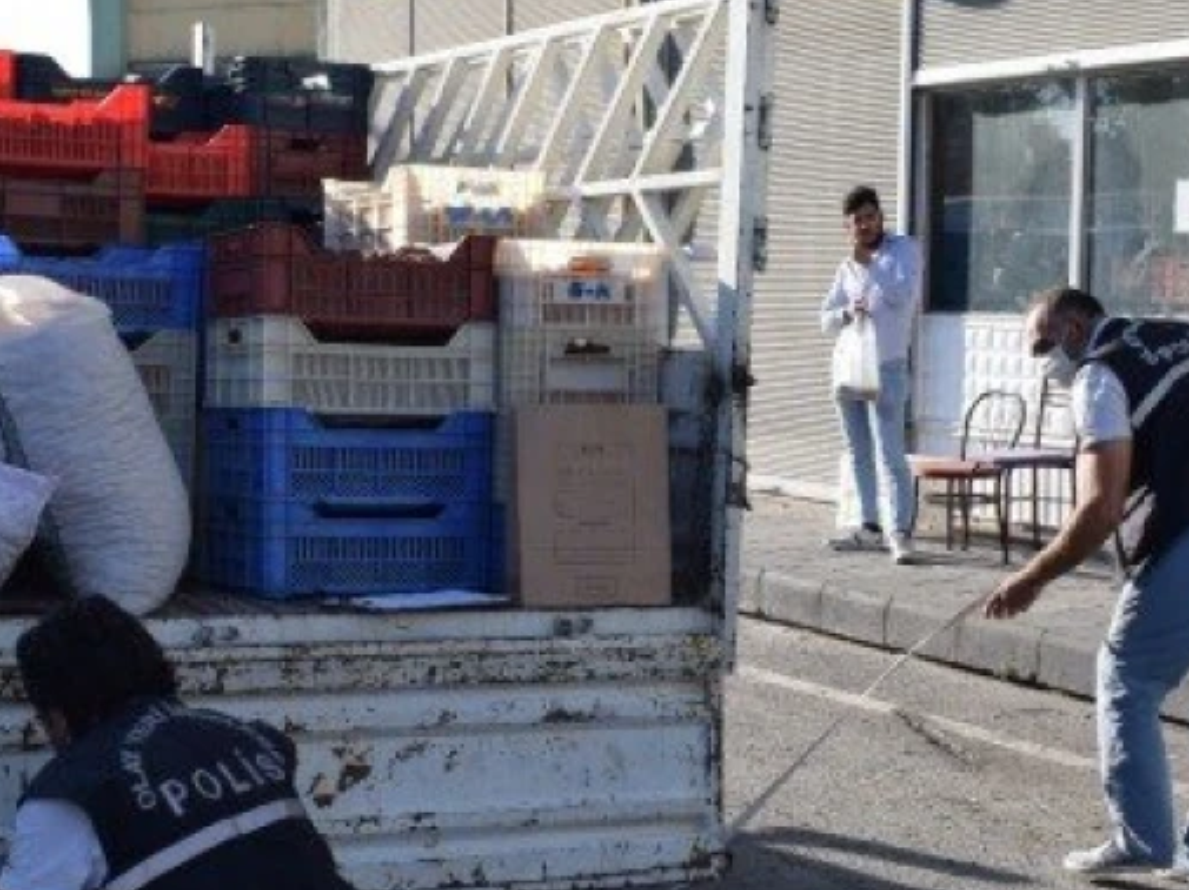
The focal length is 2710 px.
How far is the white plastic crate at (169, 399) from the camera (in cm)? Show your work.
Endpoints: (183, 329), (183, 484)
Real span ≈ 37.5 cm
Span in pixels = 484 − 329 = 155 px
Depth = focal length × real span ÷ span in pixels = 2710 × 37.5 ÷ 155 = 655.6 cm
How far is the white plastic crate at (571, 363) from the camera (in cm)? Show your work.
Endpoints: (500, 367), (661, 367)
Real span ≈ 39.0 cm
Span in pixels = 661 − 500 = 161 px
Depth = focal length × real span ÷ span in pixels = 2710 × 39.0 ÷ 161 = 656.5 cm
